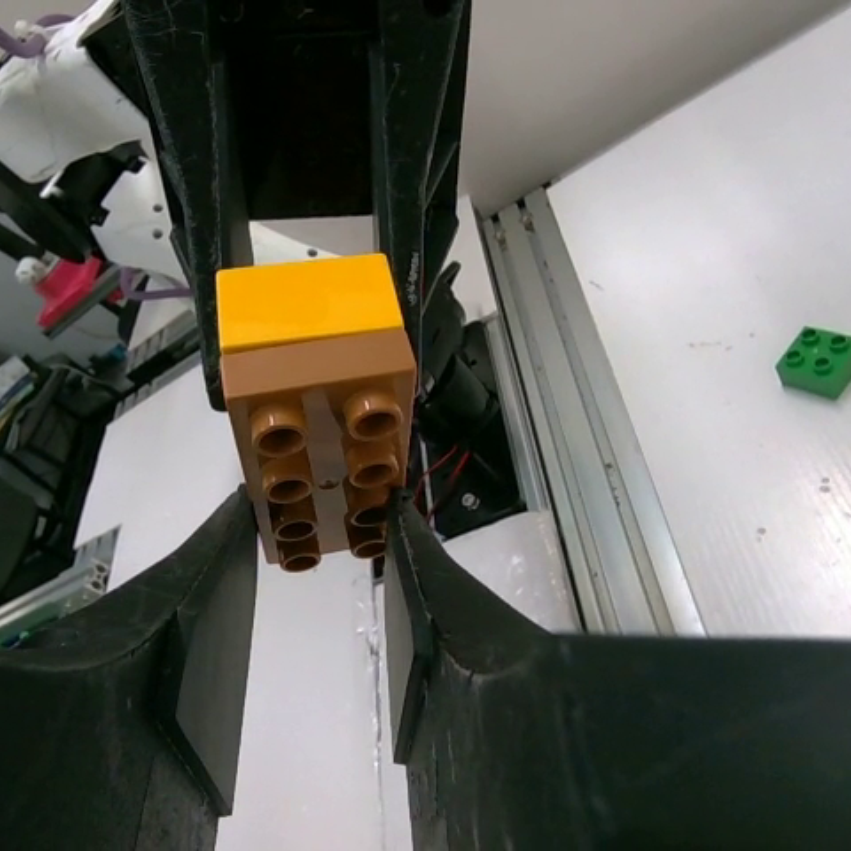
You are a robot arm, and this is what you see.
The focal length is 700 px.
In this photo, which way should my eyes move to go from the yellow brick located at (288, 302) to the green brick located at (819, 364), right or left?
Right
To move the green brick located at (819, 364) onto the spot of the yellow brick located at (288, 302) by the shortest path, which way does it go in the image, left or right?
Left
